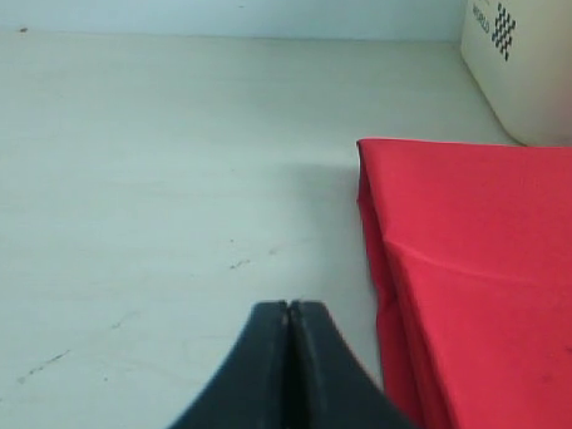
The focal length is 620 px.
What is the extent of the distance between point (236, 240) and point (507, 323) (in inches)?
6.43

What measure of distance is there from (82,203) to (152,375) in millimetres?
151

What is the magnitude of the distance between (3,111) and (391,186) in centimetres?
32.6

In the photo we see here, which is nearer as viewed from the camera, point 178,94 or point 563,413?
point 563,413

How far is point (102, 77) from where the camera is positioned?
1.816 feet

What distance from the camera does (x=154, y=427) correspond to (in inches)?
11.20

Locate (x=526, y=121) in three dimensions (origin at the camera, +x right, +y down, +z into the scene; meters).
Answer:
(0.183, -0.071, 0.468)

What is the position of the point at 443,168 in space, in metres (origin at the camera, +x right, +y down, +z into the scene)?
(0.101, -0.030, 0.396)

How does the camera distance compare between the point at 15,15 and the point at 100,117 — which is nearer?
the point at 100,117

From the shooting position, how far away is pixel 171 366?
310mm

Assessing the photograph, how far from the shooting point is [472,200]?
1.231 ft

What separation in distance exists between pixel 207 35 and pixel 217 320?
0.386m

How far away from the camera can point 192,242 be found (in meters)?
0.382

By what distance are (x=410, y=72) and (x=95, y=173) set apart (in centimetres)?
30.9

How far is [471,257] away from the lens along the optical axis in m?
0.338

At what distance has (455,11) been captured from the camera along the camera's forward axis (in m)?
0.618

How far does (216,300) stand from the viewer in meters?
0.345

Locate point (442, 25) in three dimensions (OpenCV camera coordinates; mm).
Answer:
(160, -194, 627)

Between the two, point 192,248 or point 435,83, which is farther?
point 435,83

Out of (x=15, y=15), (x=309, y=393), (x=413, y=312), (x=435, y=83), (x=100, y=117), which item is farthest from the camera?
(x=15, y=15)

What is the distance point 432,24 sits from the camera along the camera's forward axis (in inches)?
24.67

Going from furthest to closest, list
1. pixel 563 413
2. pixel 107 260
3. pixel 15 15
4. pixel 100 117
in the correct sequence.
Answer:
1. pixel 15 15
2. pixel 100 117
3. pixel 107 260
4. pixel 563 413

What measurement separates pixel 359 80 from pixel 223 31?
0.531 ft
